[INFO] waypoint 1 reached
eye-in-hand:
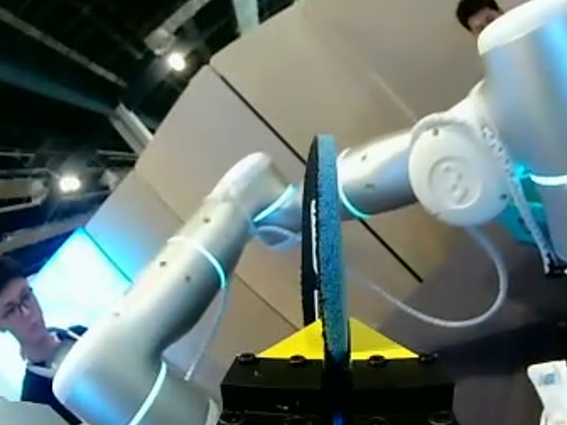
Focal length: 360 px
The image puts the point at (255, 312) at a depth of 2.08 m.
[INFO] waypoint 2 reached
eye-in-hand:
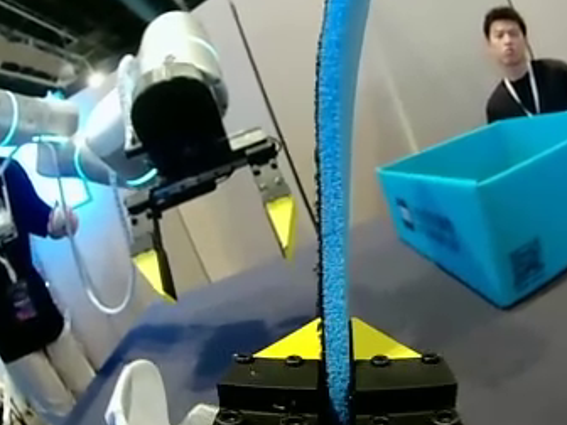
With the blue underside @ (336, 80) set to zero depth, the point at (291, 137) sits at 1.56 m.
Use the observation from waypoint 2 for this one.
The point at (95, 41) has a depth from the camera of 5.22 m.
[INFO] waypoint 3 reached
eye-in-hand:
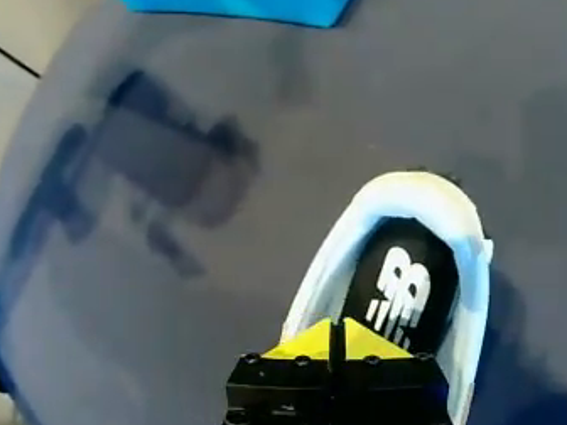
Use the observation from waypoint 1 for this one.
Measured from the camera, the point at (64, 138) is 5.56 m away.
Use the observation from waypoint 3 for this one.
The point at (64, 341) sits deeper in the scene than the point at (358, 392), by 0.27 m.
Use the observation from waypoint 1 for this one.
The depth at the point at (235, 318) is 2.05 m.
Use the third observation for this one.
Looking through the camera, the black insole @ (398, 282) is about 0.17 m away.
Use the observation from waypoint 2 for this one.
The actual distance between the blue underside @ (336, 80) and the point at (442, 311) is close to 0.37 m.
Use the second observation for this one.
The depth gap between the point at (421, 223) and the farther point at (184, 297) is 0.40 m.
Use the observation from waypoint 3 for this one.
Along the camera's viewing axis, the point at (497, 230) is 0.21 m out.
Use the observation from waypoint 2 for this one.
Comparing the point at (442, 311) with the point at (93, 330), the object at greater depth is the point at (93, 330).
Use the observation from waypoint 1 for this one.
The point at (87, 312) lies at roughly 1.68 m from the camera.
